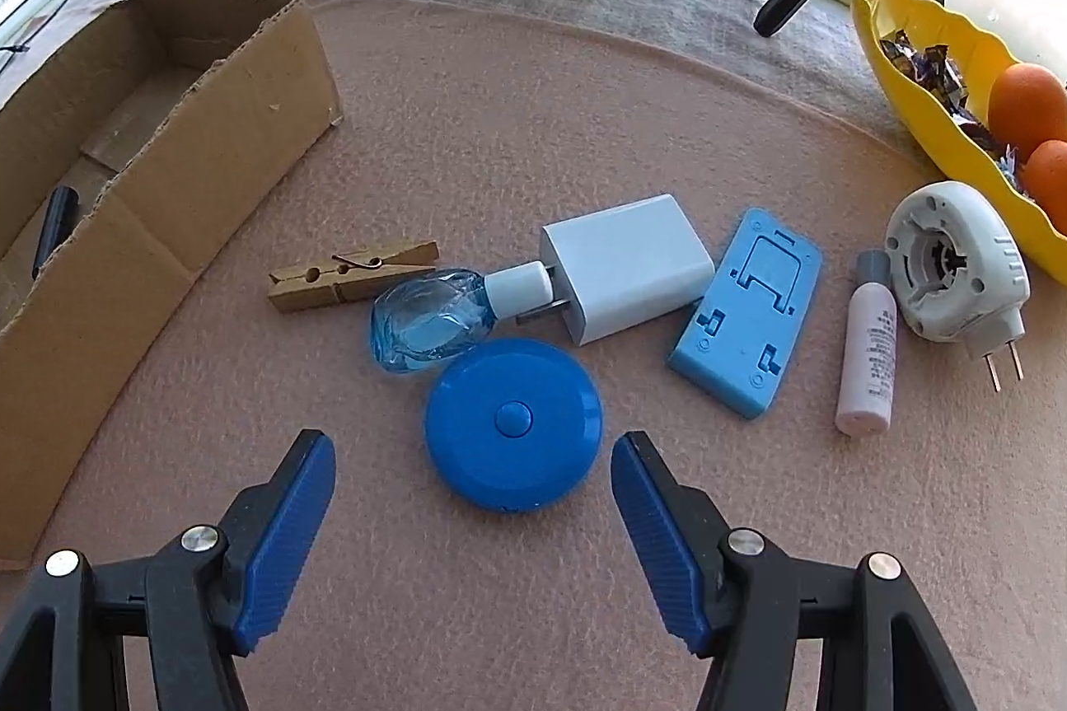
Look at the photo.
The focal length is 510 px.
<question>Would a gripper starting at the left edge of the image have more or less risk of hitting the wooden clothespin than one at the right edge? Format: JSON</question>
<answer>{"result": "more"}</answer>
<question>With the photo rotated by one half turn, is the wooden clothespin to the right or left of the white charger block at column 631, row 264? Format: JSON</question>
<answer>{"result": "right"}</answer>
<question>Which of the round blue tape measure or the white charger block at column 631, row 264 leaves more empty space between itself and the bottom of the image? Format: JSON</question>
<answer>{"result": "the white charger block"}</answer>
